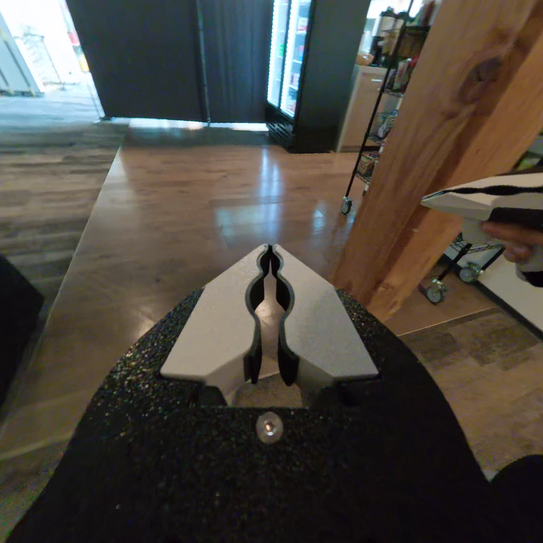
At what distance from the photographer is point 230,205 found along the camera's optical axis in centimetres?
229.9

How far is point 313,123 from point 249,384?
142.47 inches

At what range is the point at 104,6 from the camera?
121.08 inches

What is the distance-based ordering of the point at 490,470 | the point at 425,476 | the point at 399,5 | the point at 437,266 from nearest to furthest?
1. the point at 425,476
2. the point at 490,470
3. the point at 437,266
4. the point at 399,5

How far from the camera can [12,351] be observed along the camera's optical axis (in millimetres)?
1041

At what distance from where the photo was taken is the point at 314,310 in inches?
3.40

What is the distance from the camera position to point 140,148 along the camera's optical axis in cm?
319.9

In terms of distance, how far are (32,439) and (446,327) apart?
2.163 metres

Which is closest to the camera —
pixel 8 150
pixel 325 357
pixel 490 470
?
pixel 325 357

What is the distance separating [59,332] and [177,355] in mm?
1628

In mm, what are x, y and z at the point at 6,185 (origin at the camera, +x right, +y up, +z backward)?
(-2596, 837, -2228)

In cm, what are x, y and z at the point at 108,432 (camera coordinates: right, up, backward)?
(-3.8, -3.7, -5.3)

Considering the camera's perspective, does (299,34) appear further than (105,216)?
Yes

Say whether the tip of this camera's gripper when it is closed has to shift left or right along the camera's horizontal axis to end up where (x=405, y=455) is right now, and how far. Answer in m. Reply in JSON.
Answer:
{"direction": "right", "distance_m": 0.027}

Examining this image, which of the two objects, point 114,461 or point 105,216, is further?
point 105,216

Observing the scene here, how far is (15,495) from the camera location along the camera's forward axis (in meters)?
0.796

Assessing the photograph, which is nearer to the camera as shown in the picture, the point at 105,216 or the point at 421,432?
the point at 421,432

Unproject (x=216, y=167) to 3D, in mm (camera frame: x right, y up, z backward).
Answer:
(-712, 1357, -2966)

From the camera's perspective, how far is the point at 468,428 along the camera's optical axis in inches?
41.77

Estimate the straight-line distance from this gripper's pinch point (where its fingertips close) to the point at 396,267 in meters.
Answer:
0.534

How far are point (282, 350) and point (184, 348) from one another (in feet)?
0.102

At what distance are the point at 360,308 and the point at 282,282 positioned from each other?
35 mm

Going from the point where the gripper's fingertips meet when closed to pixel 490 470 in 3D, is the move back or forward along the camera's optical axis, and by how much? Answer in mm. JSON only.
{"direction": "forward", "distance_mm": 803}

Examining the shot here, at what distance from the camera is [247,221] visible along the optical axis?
2127mm

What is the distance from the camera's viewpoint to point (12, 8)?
13.530 feet

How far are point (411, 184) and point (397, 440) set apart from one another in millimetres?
543

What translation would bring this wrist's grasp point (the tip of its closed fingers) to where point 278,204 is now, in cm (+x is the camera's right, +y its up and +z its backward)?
(7.9, 68.7, -224.5)
